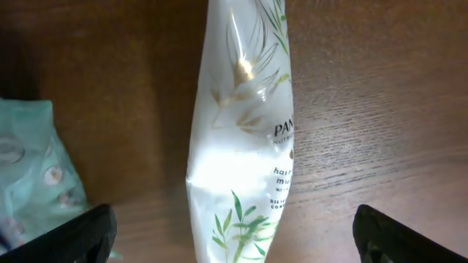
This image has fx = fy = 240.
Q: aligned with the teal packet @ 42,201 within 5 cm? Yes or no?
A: no
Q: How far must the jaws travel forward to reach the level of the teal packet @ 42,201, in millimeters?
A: Around 31 mm forward.
